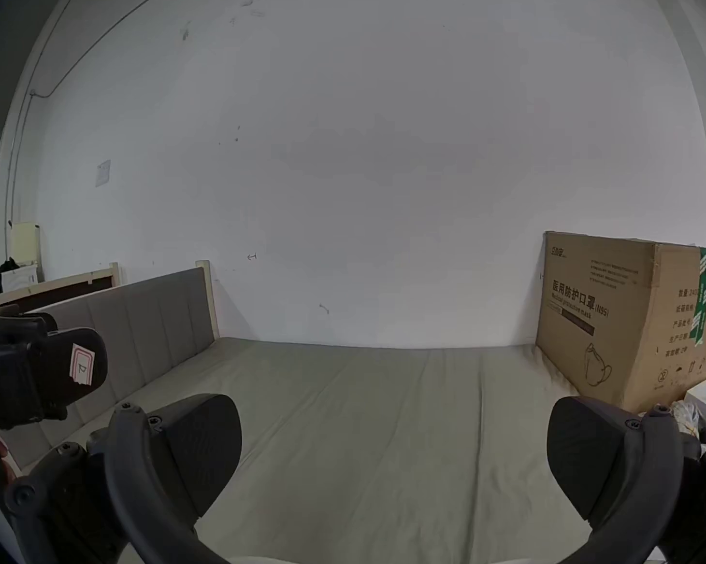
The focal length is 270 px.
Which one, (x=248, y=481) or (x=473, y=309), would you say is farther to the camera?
(x=473, y=309)

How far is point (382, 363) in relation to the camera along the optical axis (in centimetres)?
98.1

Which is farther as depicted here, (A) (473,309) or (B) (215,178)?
(B) (215,178)

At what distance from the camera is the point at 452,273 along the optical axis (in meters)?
1.009

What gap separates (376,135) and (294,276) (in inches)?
26.12

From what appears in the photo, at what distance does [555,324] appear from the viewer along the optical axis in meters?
0.829

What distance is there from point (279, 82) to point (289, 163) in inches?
16.11

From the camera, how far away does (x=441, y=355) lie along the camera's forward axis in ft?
3.322

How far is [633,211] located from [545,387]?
36.40 inches

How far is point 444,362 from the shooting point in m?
0.952

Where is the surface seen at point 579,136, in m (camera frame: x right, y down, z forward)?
(0.927, -0.610, 0.762)

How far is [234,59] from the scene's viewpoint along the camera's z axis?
3.340ft

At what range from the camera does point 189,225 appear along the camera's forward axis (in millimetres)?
1231

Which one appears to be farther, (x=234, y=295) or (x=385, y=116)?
(x=234, y=295)

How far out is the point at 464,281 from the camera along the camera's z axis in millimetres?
1005

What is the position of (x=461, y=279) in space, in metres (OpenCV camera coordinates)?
(0.420, -0.008, 1.005)

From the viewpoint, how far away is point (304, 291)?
115.6cm

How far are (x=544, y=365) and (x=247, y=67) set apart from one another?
184.5 centimetres

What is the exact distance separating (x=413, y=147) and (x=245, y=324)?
107.9 centimetres

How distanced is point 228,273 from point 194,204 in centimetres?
38.9

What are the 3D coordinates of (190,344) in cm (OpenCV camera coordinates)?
(-71.9, 27.3, 106.4)
